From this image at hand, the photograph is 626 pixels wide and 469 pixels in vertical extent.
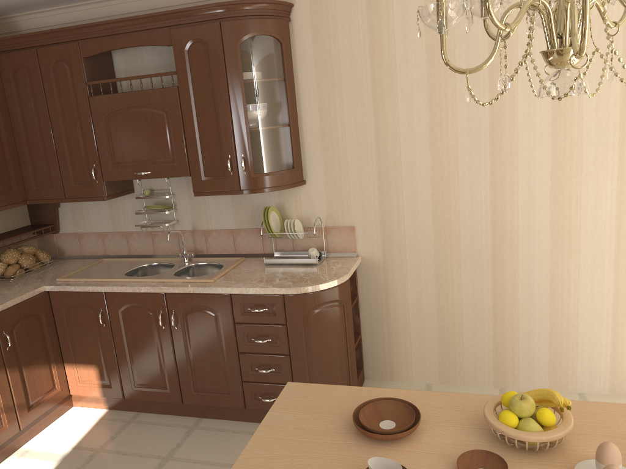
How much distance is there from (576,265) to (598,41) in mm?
1163

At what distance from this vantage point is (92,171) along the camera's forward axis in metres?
3.31

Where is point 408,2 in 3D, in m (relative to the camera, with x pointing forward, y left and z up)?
(2.88, -0.51, 1.23)

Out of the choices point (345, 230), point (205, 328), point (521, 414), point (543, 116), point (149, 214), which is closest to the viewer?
point (521, 414)

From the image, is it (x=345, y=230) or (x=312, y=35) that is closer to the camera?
(x=312, y=35)

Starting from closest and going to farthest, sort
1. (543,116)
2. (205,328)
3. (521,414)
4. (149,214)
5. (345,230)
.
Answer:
1. (521,414)
2. (543,116)
3. (205,328)
4. (345,230)
5. (149,214)

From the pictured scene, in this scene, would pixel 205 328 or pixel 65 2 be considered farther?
pixel 65 2

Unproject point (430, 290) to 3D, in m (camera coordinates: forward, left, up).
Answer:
(3.23, -0.70, -0.33)

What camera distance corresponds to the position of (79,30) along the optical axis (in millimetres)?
3106

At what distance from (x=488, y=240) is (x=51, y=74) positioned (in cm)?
276

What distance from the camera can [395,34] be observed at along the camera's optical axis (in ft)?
9.63

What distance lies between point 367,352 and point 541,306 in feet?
3.54

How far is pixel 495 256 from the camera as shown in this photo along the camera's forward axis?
3.07 meters

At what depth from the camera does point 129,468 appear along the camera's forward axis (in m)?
2.82

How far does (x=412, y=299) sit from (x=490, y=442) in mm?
1764

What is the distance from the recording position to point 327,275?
2.97m

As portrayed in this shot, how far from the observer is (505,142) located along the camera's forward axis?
291 cm

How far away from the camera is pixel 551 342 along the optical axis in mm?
3102

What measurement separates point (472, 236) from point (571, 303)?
65 centimetres

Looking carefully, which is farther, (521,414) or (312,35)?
(312,35)

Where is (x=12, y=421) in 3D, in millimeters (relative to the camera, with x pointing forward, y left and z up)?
(3026, 1677, -1042)

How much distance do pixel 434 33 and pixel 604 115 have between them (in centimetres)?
96

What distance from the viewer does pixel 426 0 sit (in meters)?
2.85
